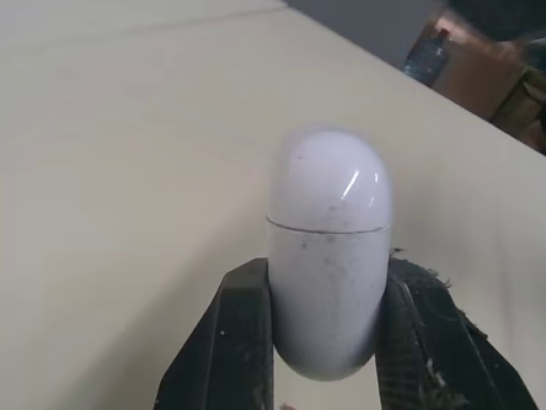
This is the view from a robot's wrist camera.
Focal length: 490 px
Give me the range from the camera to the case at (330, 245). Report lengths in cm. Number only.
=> 7.2
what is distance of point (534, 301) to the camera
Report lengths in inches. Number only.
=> 11.5
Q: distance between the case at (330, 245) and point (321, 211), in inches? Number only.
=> 0.2
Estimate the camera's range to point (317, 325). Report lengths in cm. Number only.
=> 7.5
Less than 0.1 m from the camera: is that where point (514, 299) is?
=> no
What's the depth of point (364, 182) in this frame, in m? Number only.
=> 0.073
